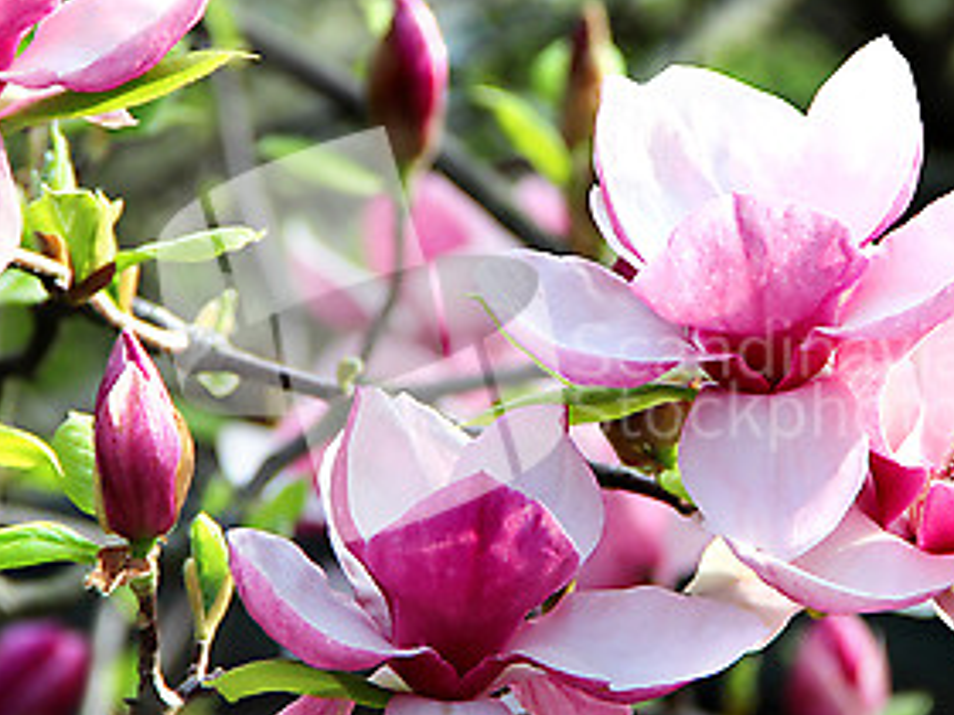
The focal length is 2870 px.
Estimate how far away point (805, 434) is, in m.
0.71
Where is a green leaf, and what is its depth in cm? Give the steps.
Pixel: (124, 93)
Edges: (1, 131), (250, 56)
Size in pixels = sqrt((250 - 1)^2 + (131 - 56)^2) = 260 px
True size ≈ 6.7 cm
Distance from the camera = focal length * true size / size in pixels = 2870 * 6.7 / 260 = 74.0 cm
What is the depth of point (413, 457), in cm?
72.2
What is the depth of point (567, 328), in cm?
72.3
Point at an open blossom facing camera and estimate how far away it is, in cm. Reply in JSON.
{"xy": [465, 628], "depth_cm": 70.3}
